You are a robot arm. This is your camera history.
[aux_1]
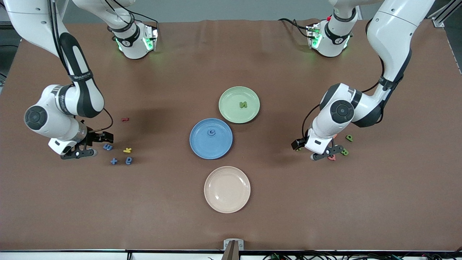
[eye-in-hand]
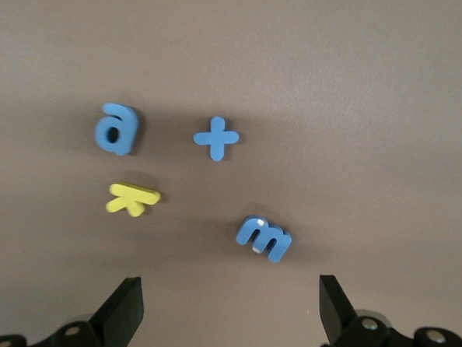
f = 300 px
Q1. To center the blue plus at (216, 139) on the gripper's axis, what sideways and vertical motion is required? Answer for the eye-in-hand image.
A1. left by 0.5 inches, then up by 3.1 inches

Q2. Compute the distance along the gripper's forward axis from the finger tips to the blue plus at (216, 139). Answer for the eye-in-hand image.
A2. 2.0 inches

